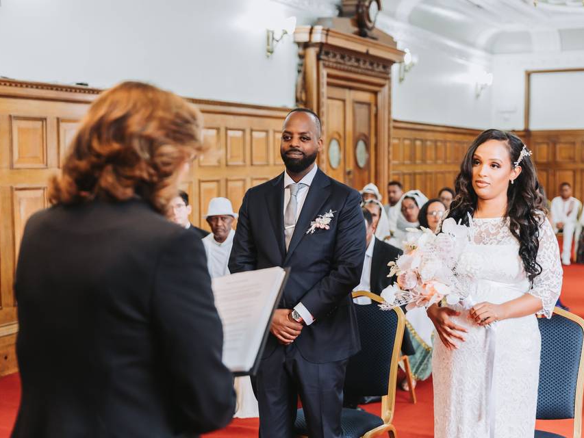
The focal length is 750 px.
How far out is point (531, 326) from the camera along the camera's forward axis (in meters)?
2.88

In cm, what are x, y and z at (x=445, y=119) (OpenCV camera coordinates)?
(315, -205, 1531)

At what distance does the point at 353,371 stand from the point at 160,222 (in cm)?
216

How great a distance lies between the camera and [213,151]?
5.36 ft

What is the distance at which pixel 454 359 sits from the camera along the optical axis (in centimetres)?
287

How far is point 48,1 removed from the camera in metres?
6.39

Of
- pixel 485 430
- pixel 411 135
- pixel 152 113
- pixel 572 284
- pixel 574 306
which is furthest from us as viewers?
pixel 411 135

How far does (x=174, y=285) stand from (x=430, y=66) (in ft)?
44.1

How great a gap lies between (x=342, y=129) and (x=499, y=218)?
8.07 metres

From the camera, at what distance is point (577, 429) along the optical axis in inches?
122

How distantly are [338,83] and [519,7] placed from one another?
21.6 feet

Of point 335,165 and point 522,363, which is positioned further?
point 335,165

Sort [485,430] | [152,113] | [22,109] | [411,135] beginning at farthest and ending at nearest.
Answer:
[411,135]
[22,109]
[485,430]
[152,113]

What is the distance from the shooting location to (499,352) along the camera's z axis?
2.83 meters

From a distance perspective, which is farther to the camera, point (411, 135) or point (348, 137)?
point (411, 135)

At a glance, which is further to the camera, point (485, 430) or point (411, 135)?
point (411, 135)

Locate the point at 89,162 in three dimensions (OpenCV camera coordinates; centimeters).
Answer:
(-40, -11, 145)

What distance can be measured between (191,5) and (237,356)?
22.8 feet

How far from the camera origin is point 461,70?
16033 mm

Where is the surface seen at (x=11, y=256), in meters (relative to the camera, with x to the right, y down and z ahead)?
(-2.35, 0.32, 6.25)

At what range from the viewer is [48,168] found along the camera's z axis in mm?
6472

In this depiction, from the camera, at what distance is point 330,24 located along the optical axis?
1007cm

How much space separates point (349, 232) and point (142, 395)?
174 centimetres
